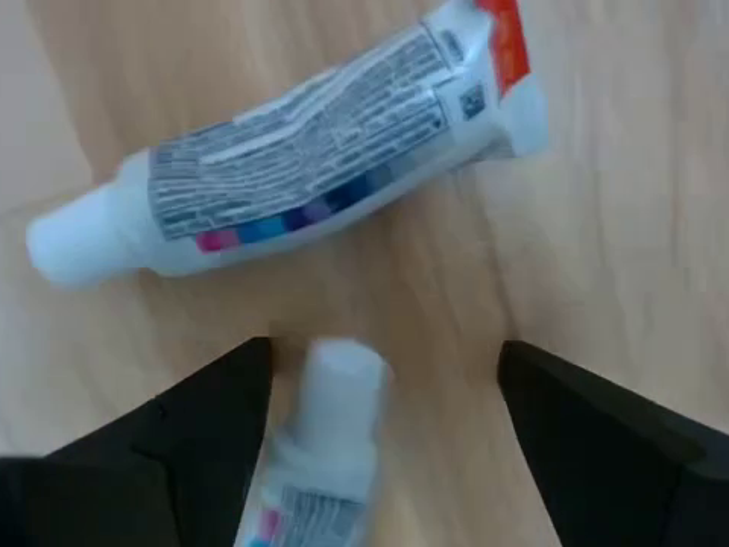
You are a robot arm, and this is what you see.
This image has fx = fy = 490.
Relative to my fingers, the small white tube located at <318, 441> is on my left.
